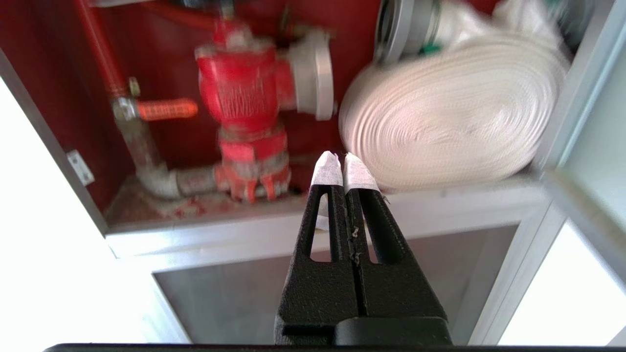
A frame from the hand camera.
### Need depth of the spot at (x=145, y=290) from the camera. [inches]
I'd say 18.4 inches.

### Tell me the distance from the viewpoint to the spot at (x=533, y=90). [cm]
40.2 centimeters.

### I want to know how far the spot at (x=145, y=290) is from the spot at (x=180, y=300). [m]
Estimated: 0.055 meters.

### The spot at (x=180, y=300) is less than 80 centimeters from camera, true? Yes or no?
yes

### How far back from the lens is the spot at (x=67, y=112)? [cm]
The camera is 36.6 centimeters from the spot at (x=67, y=112).

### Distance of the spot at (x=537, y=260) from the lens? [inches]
It's about 21.4 inches away.

